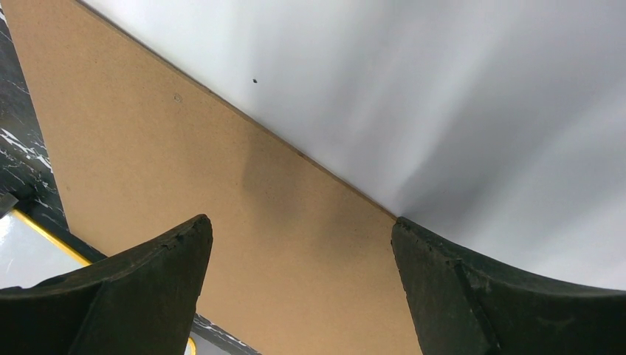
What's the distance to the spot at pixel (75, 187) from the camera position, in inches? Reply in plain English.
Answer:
From the viewpoint of this photo, the spot at pixel (75, 187) is 10.7 inches away.
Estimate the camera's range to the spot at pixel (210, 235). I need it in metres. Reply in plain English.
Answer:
The spot at pixel (210, 235) sits 0.145 metres from the camera.
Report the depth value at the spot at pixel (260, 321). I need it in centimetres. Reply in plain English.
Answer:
The z-distance from the camera to the spot at pixel (260, 321) is 31.4 centimetres.
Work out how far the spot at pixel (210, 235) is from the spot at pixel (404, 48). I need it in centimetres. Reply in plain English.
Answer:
The straight-line distance between the spot at pixel (210, 235) and the spot at pixel (404, 48) is 11.0 centimetres.
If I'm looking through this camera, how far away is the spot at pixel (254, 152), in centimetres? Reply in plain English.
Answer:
The depth of the spot at pixel (254, 152) is 15.3 centimetres.
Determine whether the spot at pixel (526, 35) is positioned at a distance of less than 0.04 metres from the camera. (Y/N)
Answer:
N
